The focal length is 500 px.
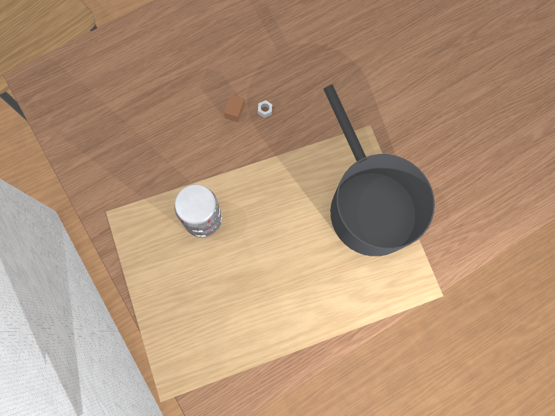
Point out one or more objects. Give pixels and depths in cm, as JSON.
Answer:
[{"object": "nut", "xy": [265, 105], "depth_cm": 116.8}, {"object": "block", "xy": [234, 108], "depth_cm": 113.8}, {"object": "jar", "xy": [198, 211], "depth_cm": 96.7}, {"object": "pot", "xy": [378, 197], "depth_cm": 112.5}]

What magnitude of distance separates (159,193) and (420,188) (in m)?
0.572

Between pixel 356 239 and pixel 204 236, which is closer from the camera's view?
pixel 356 239

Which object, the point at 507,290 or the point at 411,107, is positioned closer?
the point at 411,107

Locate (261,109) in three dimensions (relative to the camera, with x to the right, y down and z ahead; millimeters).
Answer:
(-38, -227, 1156)

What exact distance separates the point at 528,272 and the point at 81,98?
5.834 feet

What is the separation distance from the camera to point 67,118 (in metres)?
1.152

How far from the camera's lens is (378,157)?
104.5cm

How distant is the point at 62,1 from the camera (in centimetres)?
172.1

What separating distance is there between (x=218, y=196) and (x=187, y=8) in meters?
0.489

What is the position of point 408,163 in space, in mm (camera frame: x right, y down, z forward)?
(272, -93, 1032)

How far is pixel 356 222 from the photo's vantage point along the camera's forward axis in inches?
43.70

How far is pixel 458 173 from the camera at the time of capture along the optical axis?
1153 mm

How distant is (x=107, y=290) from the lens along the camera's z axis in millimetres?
1943

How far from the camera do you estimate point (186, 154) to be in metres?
1.142

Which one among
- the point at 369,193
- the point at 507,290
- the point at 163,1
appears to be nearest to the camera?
the point at 369,193

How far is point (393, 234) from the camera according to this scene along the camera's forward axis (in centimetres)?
110.6

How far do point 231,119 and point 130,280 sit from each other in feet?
1.400
